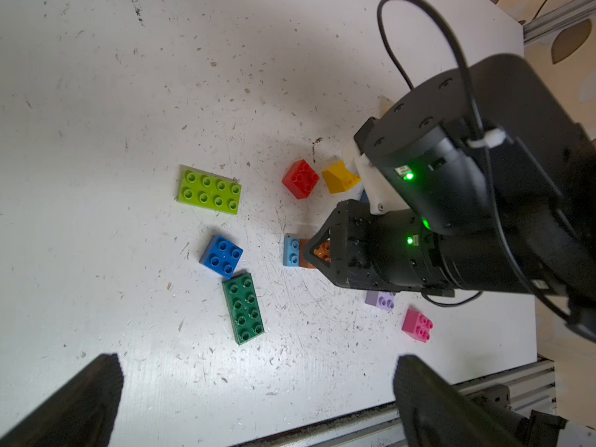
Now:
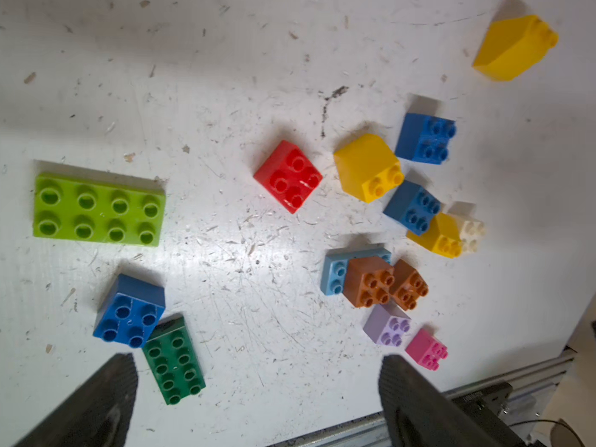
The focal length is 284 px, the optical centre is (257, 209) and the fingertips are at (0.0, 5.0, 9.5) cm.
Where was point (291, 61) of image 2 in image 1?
[294, 125]
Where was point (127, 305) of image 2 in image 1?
[225, 241]
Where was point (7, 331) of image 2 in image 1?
[149, 268]
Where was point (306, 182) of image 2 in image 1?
[310, 182]
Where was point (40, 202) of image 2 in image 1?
[185, 180]
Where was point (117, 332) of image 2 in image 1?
[219, 260]
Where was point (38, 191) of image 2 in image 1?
[184, 176]
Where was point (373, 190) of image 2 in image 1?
[348, 186]
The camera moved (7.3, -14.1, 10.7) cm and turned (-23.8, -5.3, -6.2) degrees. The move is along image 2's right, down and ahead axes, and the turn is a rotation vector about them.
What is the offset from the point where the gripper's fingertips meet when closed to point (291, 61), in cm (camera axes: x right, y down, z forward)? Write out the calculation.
Match in image 1: (294, 125)
Lens distortion: small
Corrected for the turn = (294, 125) rotated by (23.8, 5.3, 6.2) degrees = (354, -27)
Shift in y = -27 - 61 = -88 px
Pixels from centre = -27 - 209 = -236 px
Depth = (focal length * move down - pixels from centre * move ahead) / shift = (284 * (-14.1) - (-236) * 10.7) / (-88) = (-4004.4 - (-2525.2)) / (-88) = -1479.2 / (-88) = 16.8 cm
Right of the camera ≈ 2.0 cm
Down from the camera ≈ -8.1 cm
Offset = (right, down, depth) - fingertips = (2.0, -8.1, 16.8) - (0.0, 5.0, 9.5) = (2.0, -13.1, 7.3) cm
Is that point where the fingertips would close? no
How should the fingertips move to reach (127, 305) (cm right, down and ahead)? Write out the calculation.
Match in image 1: (225, 241)
Lens distortion: small
Corrected for the turn = (225, 241) rotated by (23.8, 5.3, 6.2) degrees = (254, 118)
Shift in y = 118 - 305 = -187 px
Pixels from centre = 118 - 209 = -91 px
Depth = (focal length * move down - pixels from centre * move ahead) / shift = (284 * (-14.1) - (-91) * 10.7) / (-187) = (-4004.4 - (-973.7)) / (-187) = -3030.7 / (-187) = 16.2 cm
Right of the camera ≈ -7.4 cm
Down from the camera ≈ 5.1 cm
Offset = (right, down, depth) - fingertips = (-7.4, 5.1, 16.2) - (0.0, 5.0, 9.5) = (-7.4, 0.1, 6.7) cm
Is that point where the fingertips would close? no
